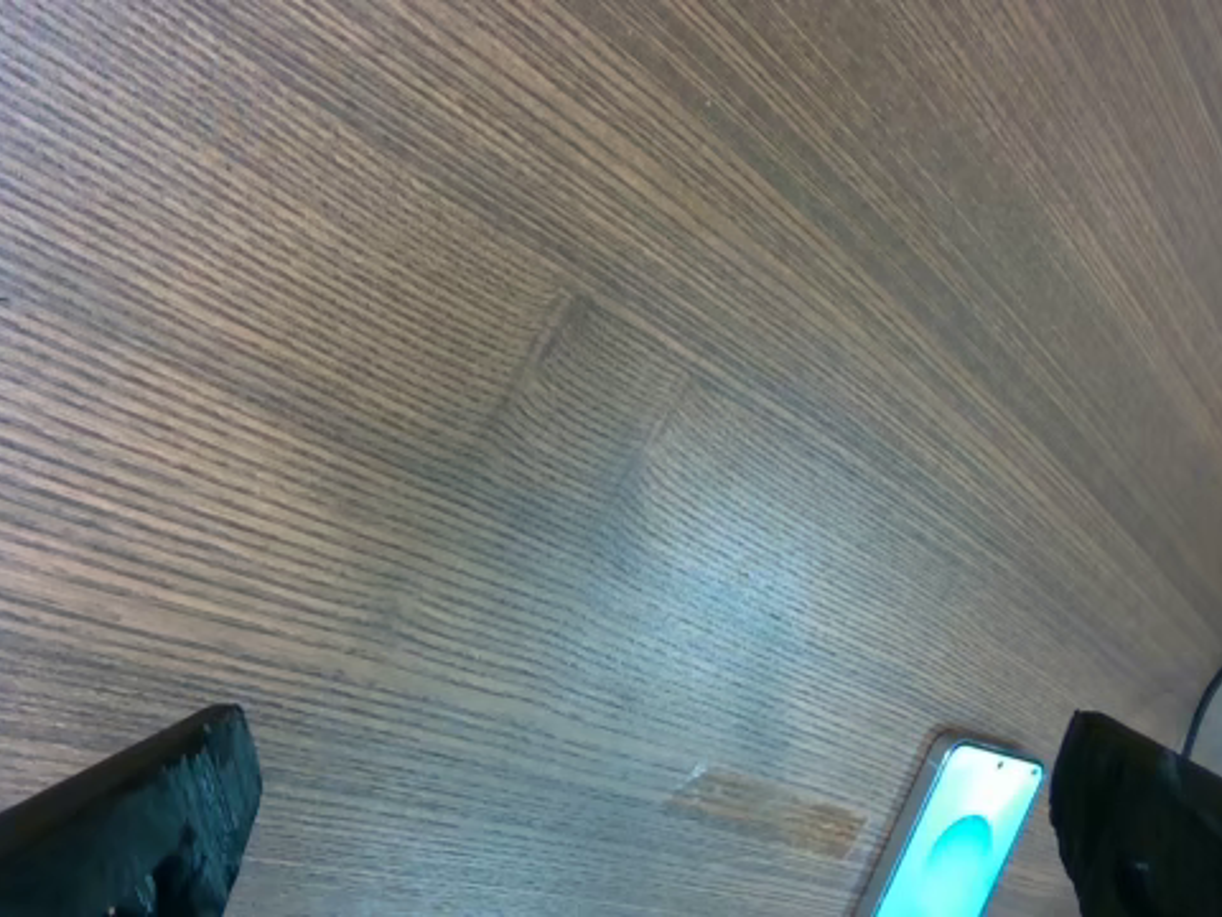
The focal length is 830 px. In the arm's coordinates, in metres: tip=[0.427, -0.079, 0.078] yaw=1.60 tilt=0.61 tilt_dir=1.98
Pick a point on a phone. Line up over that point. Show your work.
Phone: at (940, 864)
Spot straight below the gripper: (420, 530)
Error right in the picture ≈ 0.178 m
Error up in the picture ≈ -0.156 m
Picture right, in the arm's axes = (cos(yaw), sin(yaw)) = (cos(1.60), sin(1.60)) = (-0.029, 1.000)
Picture up, in the arm's axes = (-sin(yaw), cos(yaw)) = (-1.000, -0.029)
Move = error right × picture right + error up × picture up = 0.178 × (-0.029, 1.000) + (-0.156) × (-1.000, -0.029) = (0.151, 0.183) m
Goal = tip + move = (0.427, -0.079) + (0.151, 0.183) = (0.578, 0.104) m
Length of the move = √(0.151² + 0.183²) = 0.237 m
Lined up already (within 0.02 m)? 0.237 ≥ 0.02, so no
